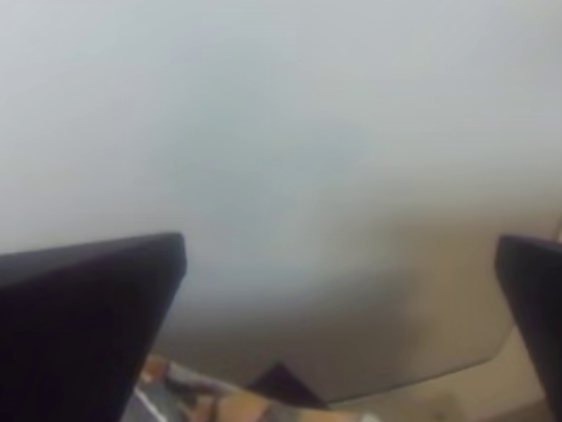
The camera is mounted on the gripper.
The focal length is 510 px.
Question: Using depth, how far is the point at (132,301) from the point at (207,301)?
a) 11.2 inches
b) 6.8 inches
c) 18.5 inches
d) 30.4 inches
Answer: c) 18.5 inches

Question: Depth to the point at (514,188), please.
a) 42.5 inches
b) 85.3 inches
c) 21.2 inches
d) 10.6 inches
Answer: c) 21.2 inches

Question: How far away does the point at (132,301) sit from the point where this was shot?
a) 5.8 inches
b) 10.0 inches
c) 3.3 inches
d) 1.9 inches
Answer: c) 3.3 inches

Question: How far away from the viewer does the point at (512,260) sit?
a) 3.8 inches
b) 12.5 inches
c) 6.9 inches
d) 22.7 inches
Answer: a) 3.8 inches

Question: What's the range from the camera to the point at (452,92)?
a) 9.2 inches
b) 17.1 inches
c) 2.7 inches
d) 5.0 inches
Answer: b) 17.1 inches

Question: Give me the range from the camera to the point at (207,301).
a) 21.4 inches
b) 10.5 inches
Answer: a) 21.4 inches

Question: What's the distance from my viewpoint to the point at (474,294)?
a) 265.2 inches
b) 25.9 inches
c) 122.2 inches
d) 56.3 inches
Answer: b) 25.9 inches

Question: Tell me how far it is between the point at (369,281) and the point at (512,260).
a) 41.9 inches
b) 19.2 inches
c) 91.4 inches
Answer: b) 19.2 inches

